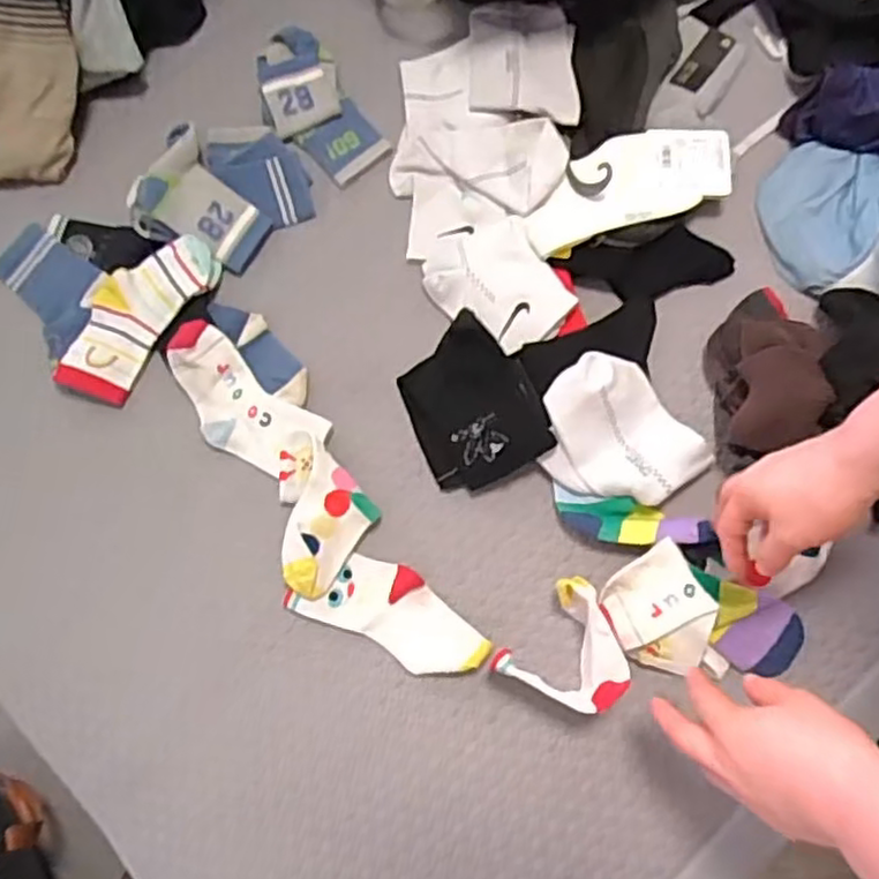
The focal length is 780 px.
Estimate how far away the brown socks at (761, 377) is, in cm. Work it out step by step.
Edges: (759, 289), (757, 458)
Actual span ~ 13.9 cm
Span in the image = sqrt((759 - 757)**2 + (458 - 289)**2) = 169 px
Depth = focal length * actual span / span in the image = 780 * 13.9 / 169 = 64.2 cm
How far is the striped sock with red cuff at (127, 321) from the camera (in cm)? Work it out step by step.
Edges: (194, 235), (72, 391)
Actual span ~ 17.5 cm
Span in the image = sqrt((194 - 72)**2 + (391 - 235)**2) = 198 px
Depth = focal length * actual span / span in the image = 780 * 17.5 / 198 = 68.9 cm
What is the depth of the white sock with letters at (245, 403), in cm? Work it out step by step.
Edges: (183, 325), (324, 442)
Actual span ~ 15.7 cm
Span in the image = sqrt((324 - 183)**2 + (442 - 325)**2) = 183 px
Depth = focal length * actual span / span in the image = 780 * 15.7 / 183 = 66.9 cm
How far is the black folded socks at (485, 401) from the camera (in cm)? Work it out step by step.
Edges: (457, 315), (535, 461)
Actual span ~ 14.1 cm
Span in the image = sqrt((535 - 457)**2 + (461 - 315)**2) = 166 px
Depth = focal length * actual span / span in the image = 780 * 14.1 / 166 = 66.3 cm
